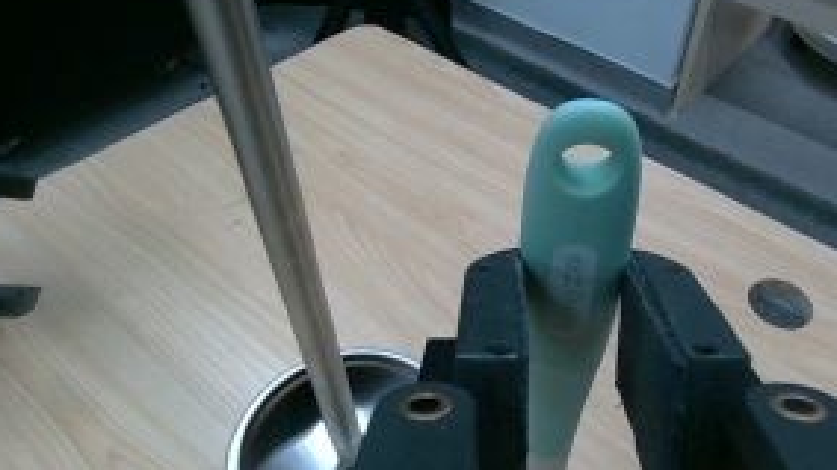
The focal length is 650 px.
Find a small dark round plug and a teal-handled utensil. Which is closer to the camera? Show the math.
Small dark round plug: at (779, 302), depth ≈ 49.4 cm
Teal-handled utensil: at (578, 187), depth ≈ 9.4 cm
Comparison: 9.4 < 49.4
Closer to the camera: teal-handled utensil
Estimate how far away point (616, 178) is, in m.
0.093
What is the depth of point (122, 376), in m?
0.424
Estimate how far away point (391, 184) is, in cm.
56.5
